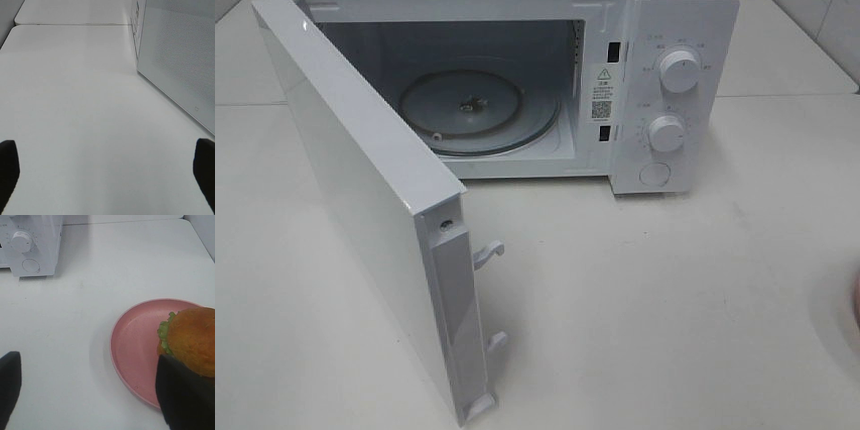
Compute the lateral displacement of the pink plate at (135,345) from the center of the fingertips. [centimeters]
Right: 8.1 cm.

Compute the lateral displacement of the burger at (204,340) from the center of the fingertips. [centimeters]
Right: 14.4 cm.

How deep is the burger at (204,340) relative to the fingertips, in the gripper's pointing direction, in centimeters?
15.7 cm.

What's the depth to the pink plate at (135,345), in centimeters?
40.0 cm.

